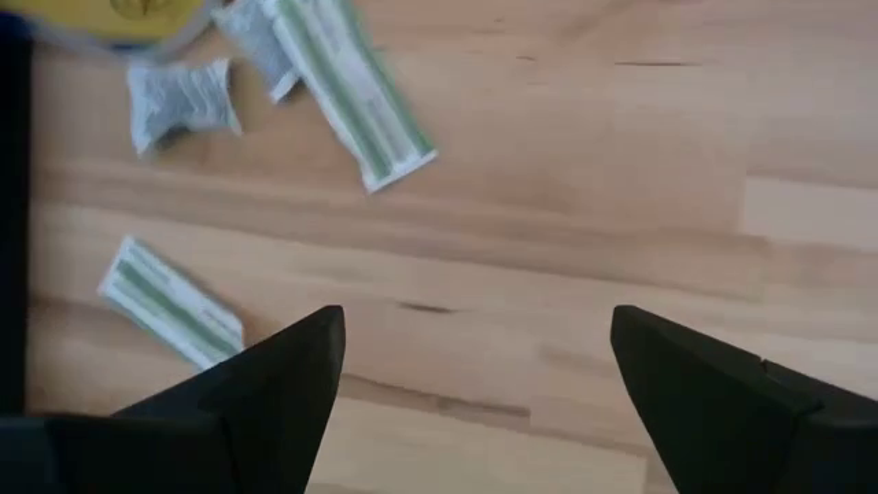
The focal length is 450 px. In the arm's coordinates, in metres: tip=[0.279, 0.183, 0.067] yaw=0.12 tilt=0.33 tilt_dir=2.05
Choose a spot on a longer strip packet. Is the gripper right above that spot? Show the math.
Longer strip packet: pixel (351, 96)
Where the gripper would land: (489, 288)
Error right in the picture ≈ -0.057 m
Error up in the picture ≈ 0.080 m
Picture right, in the arm's axes = (cos(yaw), sin(yaw)) = (cos(0.12), sin(0.12)) = (0.993, 0.120)
Picture up, in the arm's axes = (-sin(yaw), cos(yaw)) = (-0.120, 0.993)
Move = error right × picture right + error up × picture up = -0.057 × (0.993, 0.120) + 0.080 × (-0.120, 0.993) = (-0.066, 0.073) m
Goal = tip + move = (0.279, 0.183) + (-0.066, 0.073) = (0.213, 0.256) m
Length of the move = √((-0.066)² + 0.073²) = 0.098 m
Lined up (within 0.02 m)? 0.098 ≥ 0.02, so no
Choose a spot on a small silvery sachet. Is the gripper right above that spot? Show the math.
Small silvery sachet: pixel (179, 103)
Where the gripper would land: (489, 288)
Error right in the picture ≈ -0.137 m
Error up in the picture ≈ 0.081 m
Picture right, in the arm's axes = (cos(yaw), sin(yaw)) = (cos(0.12), sin(0.12)) = (0.993, 0.120)
Picture up, in the arm's axes = (-sin(yaw), cos(yaw)) = (-0.120, 0.993)
Move = error right × picture right + error up × picture up = -0.137 × (0.993, 0.120) + 0.081 × (-0.120, 0.993) = (-0.146, 0.064) m
Goal = tip + move = (0.279, 0.183) + (-0.146, 0.064) = (0.133, 0.247) m
Length of the move = √((-0.146)² + 0.064²) = 0.159 m
Lined up (within 0.02 m)? 0.159 ≥ 0.02, so no
